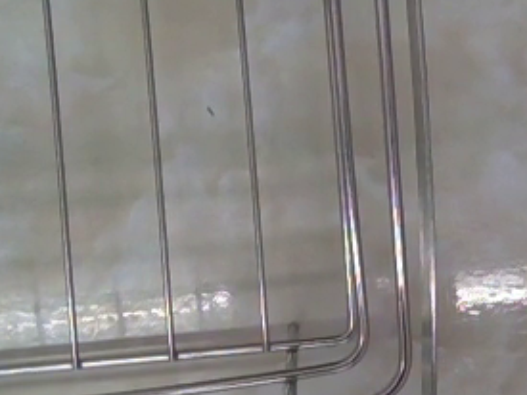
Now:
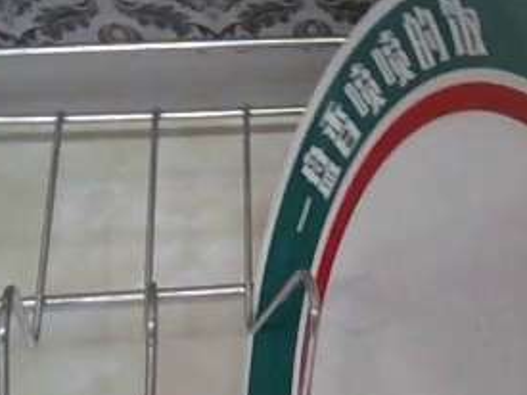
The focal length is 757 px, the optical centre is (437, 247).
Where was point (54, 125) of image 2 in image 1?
out of view
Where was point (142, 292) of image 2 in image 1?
out of view
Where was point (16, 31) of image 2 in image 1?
out of view
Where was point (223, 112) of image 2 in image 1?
out of view
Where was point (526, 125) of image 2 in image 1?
out of view
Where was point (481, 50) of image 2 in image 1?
out of view
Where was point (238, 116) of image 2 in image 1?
out of view
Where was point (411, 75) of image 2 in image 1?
out of view
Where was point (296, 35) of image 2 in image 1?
out of view
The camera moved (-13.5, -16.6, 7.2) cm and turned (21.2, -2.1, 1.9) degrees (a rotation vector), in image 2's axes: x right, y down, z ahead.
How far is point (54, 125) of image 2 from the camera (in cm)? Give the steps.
In image 1: out of view, so can't triangulate
Depth by eye ≈ 26.3 cm
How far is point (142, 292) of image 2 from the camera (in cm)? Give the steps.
In image 1: out of view, so can't triangulate
Depth by eye ≈ 24.6 cm
